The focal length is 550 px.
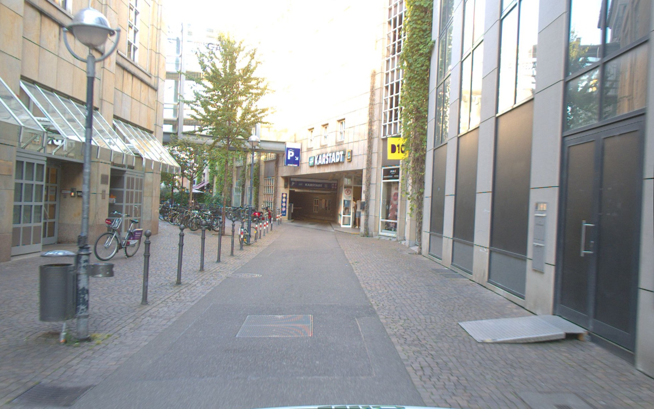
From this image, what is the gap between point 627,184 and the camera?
5761 millimetres

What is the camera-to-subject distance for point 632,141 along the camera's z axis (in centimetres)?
580

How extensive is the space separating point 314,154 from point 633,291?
29.7 metres

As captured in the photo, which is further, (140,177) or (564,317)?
(140,177)

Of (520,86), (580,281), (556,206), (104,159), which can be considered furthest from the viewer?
(104,159)

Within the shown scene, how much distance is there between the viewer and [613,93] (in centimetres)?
741

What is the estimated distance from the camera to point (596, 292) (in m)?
6.33

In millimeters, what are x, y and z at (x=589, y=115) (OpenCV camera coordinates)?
(3396, -1080, 7253)

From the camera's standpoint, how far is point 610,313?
5.96 meters

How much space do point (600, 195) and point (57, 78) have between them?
12.6 meters

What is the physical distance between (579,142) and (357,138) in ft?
72.7

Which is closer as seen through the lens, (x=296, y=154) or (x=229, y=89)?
(x=229, y=89)

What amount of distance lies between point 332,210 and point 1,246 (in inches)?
1333

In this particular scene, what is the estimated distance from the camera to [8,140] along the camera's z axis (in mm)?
11606

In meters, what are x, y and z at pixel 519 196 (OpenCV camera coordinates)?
(3.09, -0.08, 9.07)

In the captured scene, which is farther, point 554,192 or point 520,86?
point 520,86

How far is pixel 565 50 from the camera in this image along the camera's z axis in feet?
24.4

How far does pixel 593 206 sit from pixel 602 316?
4.03 ft

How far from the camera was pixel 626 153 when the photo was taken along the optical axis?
588cm

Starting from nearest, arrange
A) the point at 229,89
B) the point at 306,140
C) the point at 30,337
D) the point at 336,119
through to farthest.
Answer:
the point at 30,337 < the point at 229,89 < the point at 336,119 < the point at 306,140

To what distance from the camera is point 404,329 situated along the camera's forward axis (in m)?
6.88

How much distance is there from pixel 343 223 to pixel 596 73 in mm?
27206

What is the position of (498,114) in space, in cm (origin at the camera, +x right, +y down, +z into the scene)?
(314, -156, 1038)
